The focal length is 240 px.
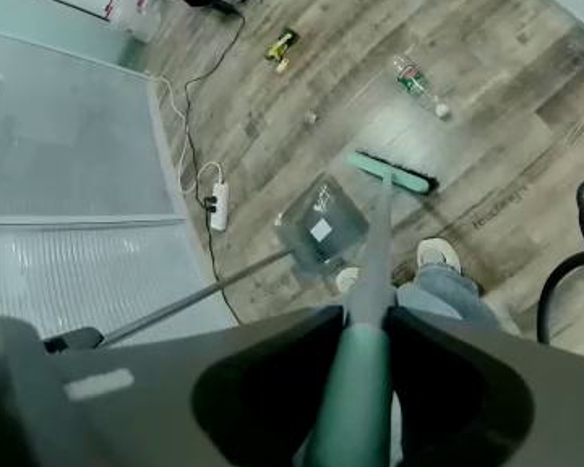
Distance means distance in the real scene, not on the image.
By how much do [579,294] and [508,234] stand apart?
0.293 metres

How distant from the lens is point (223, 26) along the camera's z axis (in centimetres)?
123.9

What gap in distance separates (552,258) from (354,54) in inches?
37.02

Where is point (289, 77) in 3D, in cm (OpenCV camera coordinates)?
(-4.2, -64.6, 92.7)

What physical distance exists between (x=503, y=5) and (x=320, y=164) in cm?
84.9

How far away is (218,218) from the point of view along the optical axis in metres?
1.234

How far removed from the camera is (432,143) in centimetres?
60.7

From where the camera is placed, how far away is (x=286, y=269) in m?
1.030

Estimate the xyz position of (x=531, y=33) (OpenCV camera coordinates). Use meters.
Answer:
(0.660, -0.582, 0.342)

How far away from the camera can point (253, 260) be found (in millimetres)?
1149

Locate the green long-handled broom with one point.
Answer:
(380, 234)

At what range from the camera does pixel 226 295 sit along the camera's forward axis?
1.329m

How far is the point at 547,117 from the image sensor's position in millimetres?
378

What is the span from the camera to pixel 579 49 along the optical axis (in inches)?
10.06

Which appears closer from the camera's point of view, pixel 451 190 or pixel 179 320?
pixel 451 190

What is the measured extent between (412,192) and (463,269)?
280mm

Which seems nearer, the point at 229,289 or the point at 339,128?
the point at 339,128
